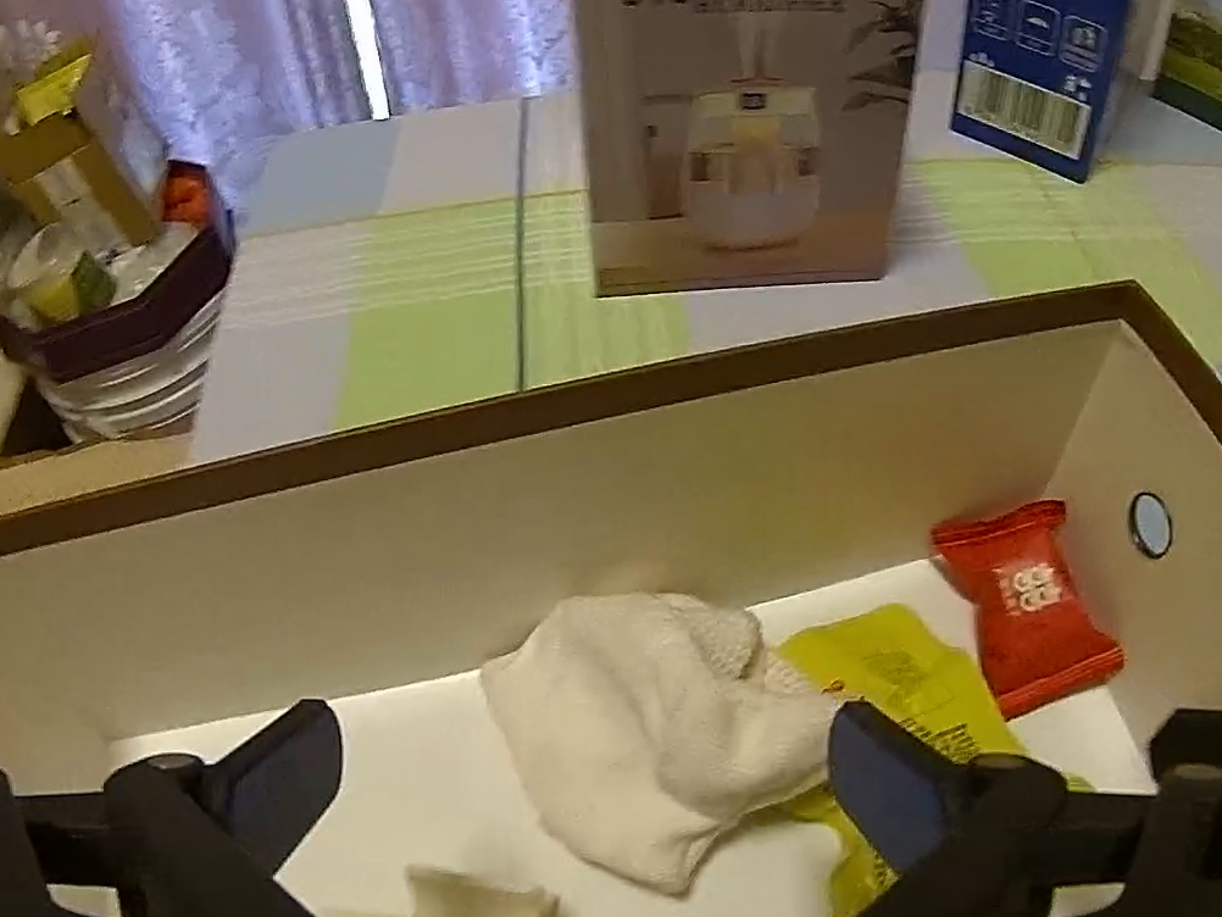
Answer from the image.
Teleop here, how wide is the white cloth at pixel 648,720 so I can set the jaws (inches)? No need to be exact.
~3 in
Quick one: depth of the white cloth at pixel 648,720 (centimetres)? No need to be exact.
~21 cm
